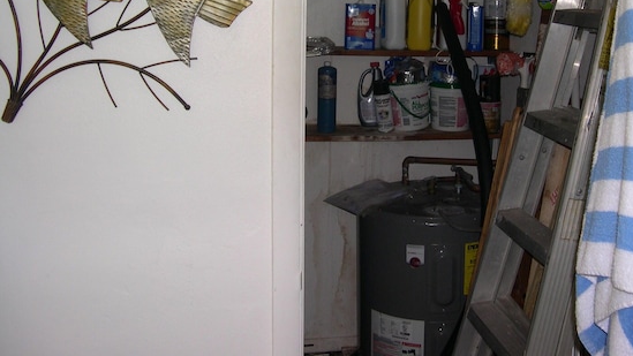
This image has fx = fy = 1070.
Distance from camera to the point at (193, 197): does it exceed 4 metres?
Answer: no
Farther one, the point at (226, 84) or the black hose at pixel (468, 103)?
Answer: the black hose at pixel (468, 103)
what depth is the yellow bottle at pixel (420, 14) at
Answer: 4.02 metres
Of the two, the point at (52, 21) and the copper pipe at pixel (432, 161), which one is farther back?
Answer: the copper pipe at pixel (432, 161)
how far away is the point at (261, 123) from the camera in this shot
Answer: 2.68 metres
